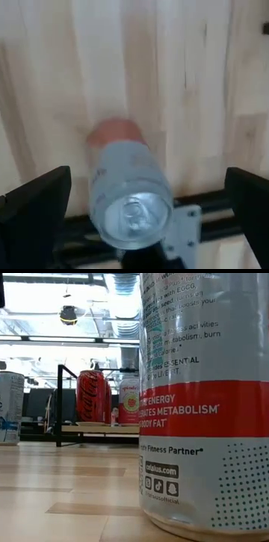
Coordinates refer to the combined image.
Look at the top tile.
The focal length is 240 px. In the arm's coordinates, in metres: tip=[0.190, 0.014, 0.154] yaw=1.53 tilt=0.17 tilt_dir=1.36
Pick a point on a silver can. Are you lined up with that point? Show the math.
Silver can: at (128, 190)
Spot straight below the gripper: (109, 92)
Offset right in the image ≈ -0.001 m
Offset up in the image ≈ -0.040 m
Image right, in the arm's axes = (cos(yaw), sin(yaw)) = (cos(1.53), sin(1.53)) = (0.041, 0.999)
Image up, in the arm's axes = (-sin(yaw), cos(yaw)) = (-0.999, 0.041)
Move = offset right × image right + offset up × image up = -0.001 × (0.041, 0.999) + (-0.040) × (-0.999, 0.041) = (0.040, -0.003) m
Target = tip + move = (0.190, 0.014) + (0.040, -0.003) = (0.230, 0.011) m
Length of the move = √(0.040² + (-0.003)²) = 0.040 m
Lined up (within 0.02 m)? 0.040 ≥ 0.02, so no
